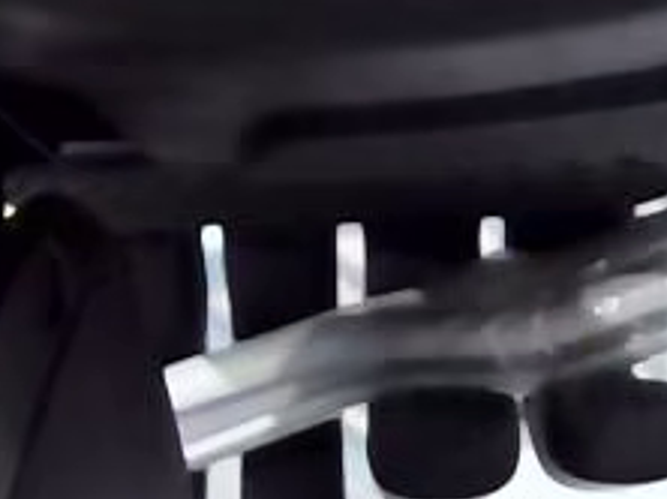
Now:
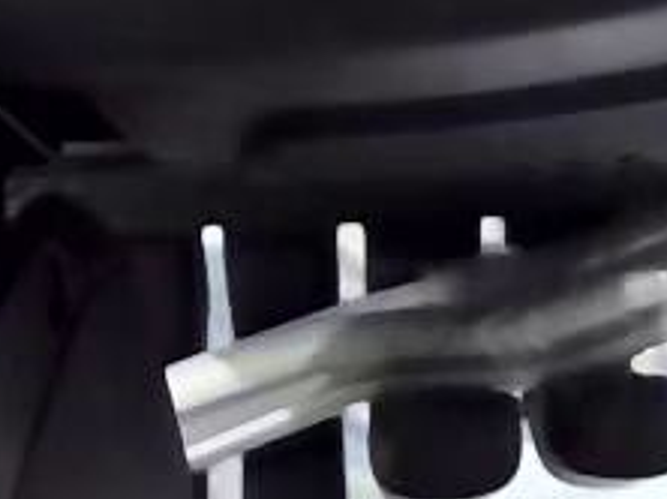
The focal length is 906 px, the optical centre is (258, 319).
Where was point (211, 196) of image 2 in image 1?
on the gripper
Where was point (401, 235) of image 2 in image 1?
on the gripper
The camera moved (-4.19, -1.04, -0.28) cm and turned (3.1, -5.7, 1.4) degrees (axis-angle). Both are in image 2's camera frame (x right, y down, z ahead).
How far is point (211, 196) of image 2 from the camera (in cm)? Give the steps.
Match in image 1: it moves with the camera, so can't triangulate
Estimated depth ≈ 7.6 cm
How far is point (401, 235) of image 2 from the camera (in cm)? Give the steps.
Match in image 1: it moves with the camera, so can't triangulate
Estimated depth ≈ 11.0 cm
